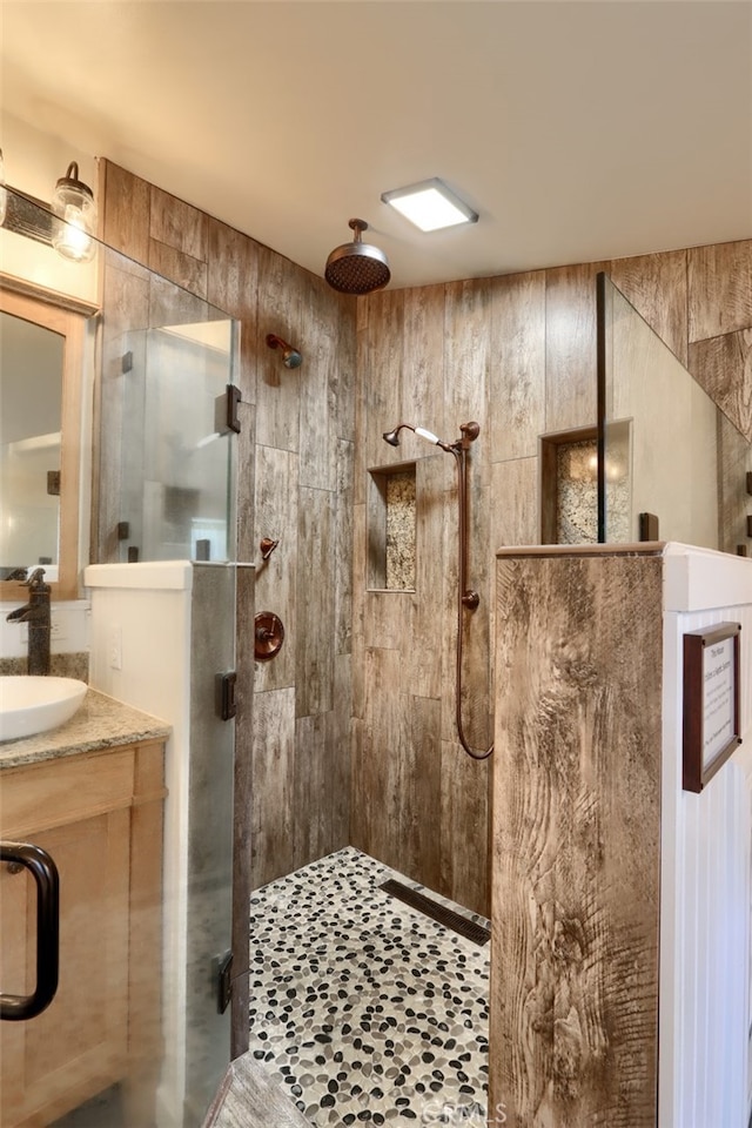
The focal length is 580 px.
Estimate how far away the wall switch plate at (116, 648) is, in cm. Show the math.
Endpoints: (115, 627), (115, 670)
Actual size ~ 11.4 cm
Size in pixels = 670 - 627 = 43 px
Distance from the camera = focal length * actual size / size in pixels = 580 * 11.4 / 43 = 153.8 cm
